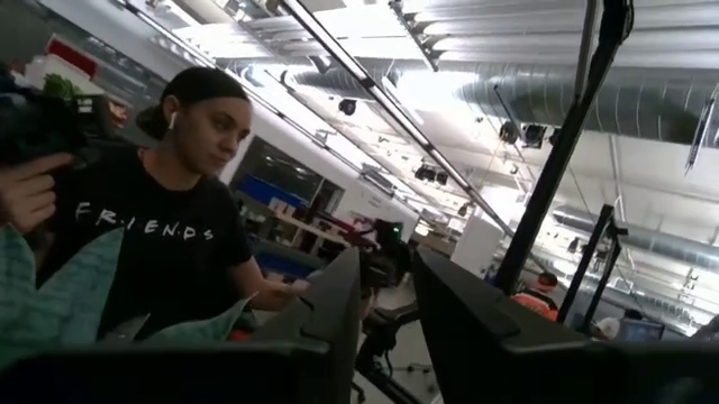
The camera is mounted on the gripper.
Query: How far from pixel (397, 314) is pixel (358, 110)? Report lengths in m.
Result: 4.50 meters.
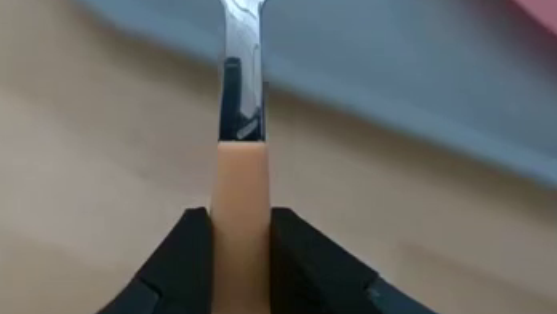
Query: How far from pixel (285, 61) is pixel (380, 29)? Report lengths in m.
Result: 0.05 meters.
